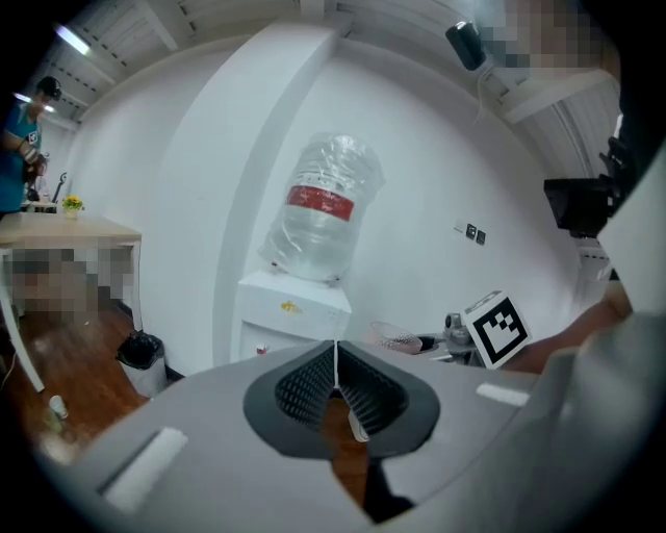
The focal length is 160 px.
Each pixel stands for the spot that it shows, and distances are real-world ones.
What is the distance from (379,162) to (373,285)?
58.8 centimetres

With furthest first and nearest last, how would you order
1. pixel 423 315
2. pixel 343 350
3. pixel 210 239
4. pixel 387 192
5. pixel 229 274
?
pixel 423 315, pixel 387 192, pixel 229 274, pixel 210 239, pixel 343 350

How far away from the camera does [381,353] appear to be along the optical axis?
0.286 feet

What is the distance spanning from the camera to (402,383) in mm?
55

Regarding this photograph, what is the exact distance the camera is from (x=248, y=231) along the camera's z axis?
67.4cm

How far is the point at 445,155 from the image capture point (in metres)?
0.797

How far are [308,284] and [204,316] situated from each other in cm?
50.1

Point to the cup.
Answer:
(395, 336)

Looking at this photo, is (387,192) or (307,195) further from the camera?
(387,192)

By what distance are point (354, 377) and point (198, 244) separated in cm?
69.2

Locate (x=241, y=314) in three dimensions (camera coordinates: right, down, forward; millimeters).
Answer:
(-235, 124, 354)

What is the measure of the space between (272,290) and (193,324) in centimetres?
53.9

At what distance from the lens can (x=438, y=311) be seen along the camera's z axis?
91.4 centimetres

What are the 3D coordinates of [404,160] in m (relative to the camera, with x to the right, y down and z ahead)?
(0.404, -0.613, 0.770)

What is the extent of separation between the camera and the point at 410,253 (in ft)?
2.745

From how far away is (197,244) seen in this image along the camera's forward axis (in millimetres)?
490

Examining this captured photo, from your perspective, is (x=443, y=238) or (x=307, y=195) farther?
(x=443, y=238)

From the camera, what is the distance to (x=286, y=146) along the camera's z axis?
68.4cm
